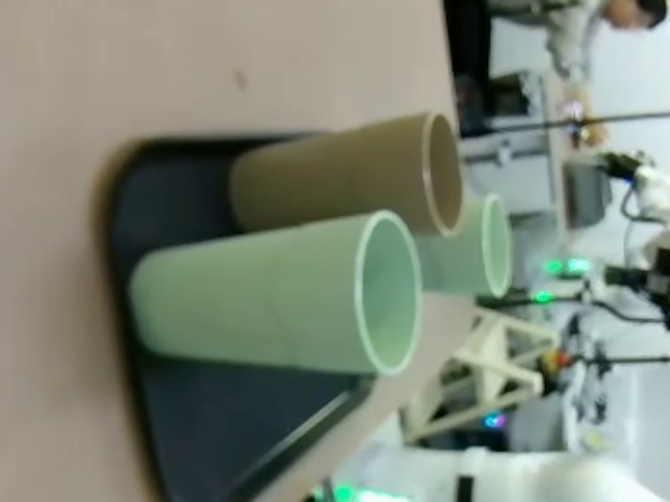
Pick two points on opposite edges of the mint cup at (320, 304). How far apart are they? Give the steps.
Actual size ~ 15.3 cm
Edges: (139, 335), (421, 287)
Size in the image = sqrt((421 - 139)**2 + (335 - 287)**2) = 286 px
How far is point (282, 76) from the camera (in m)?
0.545
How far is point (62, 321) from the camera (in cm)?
34.1
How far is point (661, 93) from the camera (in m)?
3.183
